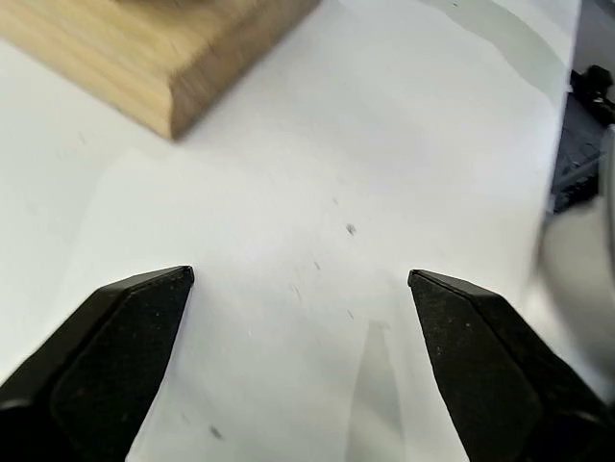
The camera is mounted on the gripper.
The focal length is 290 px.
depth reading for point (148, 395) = 3 inches
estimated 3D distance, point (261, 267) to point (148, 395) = 2 inches
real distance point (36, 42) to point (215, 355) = 5 inches
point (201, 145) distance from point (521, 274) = 7 inches
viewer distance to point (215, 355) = 4 inches
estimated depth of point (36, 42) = 4 inches
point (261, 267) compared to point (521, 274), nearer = Point (261, 267)
